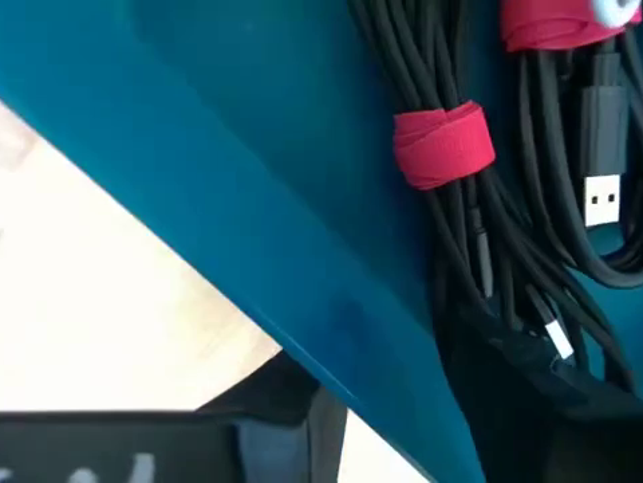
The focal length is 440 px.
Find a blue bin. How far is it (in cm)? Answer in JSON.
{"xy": [209, 99], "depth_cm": 11.4}
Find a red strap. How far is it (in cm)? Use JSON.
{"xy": [444, 146], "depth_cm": 10.2}
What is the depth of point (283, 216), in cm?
10.9
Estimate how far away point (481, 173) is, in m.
0.107
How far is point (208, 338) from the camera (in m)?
0.132
